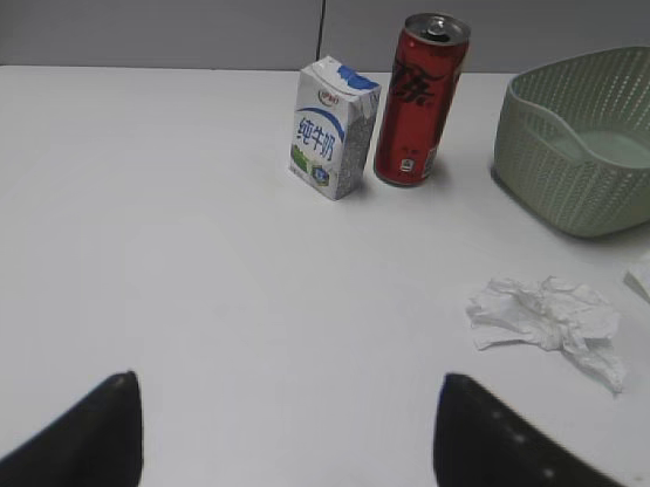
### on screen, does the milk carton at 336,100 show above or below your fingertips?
above

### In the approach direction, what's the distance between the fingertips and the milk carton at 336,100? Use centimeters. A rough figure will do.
roughly 36 centimeters

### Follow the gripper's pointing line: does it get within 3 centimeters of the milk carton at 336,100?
no

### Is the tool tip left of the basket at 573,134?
yes

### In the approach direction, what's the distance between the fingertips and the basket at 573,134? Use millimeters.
roughly 345 millimeters

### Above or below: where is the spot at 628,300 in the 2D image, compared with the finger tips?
above

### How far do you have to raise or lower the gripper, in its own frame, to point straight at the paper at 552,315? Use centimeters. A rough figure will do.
down: 12 centimeters

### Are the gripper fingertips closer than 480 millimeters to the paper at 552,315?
yes

